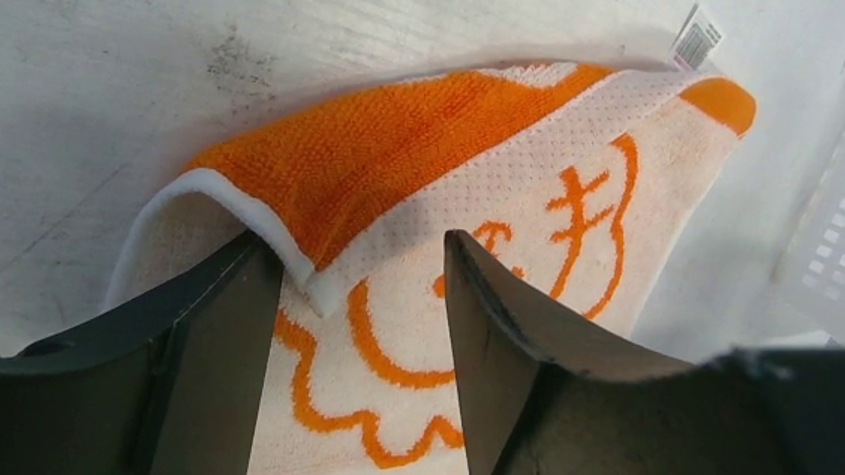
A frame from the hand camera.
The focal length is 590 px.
Seen from the wrist camera, the towel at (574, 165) is offset from the fingertips by 0.073 m to the right.
In the photo, the barcode tag is found to the right of the gripper.
Along where the gripper points, the separation between its tips and the towel is 0.054 m.
